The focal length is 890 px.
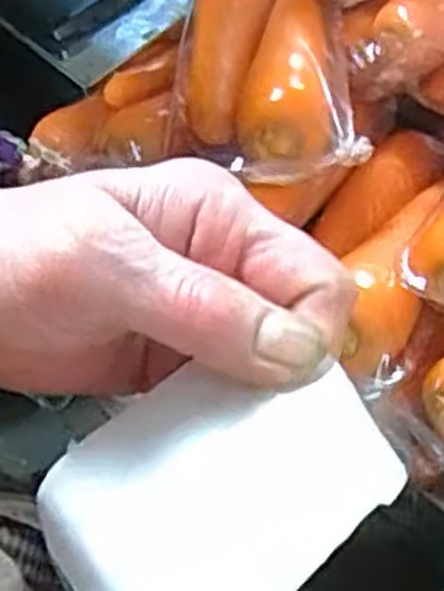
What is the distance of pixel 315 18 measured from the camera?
493 mm

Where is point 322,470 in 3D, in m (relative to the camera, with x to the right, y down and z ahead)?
(0.022, 0.037, 0.194)

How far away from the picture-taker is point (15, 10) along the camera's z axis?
602 millimetres

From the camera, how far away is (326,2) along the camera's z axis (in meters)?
0.508

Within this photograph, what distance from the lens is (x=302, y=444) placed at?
200 mm

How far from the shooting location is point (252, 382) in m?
0.209

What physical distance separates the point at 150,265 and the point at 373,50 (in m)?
0.319

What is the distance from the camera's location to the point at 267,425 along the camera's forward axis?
205 millimetres

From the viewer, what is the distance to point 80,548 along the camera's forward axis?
223 millimetres

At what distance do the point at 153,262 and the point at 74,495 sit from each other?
0.062m

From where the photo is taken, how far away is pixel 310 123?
1.424 feet

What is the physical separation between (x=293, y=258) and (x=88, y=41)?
41.7 cm

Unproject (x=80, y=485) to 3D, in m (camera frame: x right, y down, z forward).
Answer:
(-0.034, 0.045, 0.226)

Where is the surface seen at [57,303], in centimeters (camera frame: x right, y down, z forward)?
(-3.7, 0.1, 20.9)

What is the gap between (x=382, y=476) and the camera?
0.186 metres

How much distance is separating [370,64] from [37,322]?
1.059 feet
